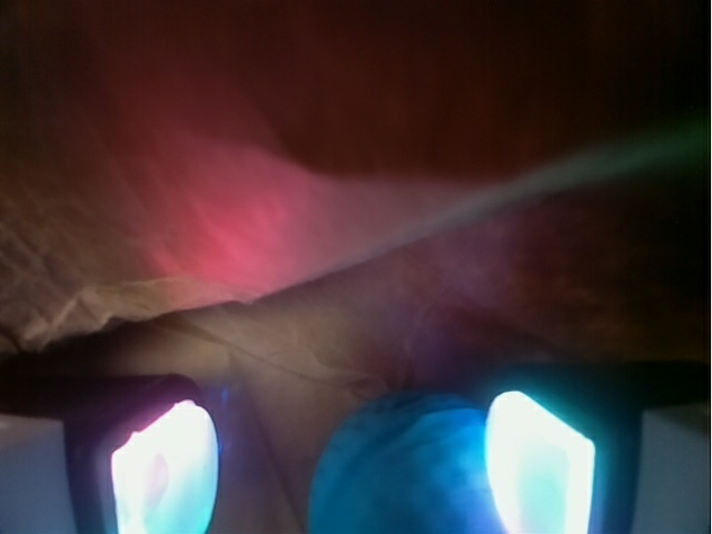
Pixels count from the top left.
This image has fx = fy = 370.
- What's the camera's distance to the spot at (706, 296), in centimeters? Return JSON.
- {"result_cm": 9.3}
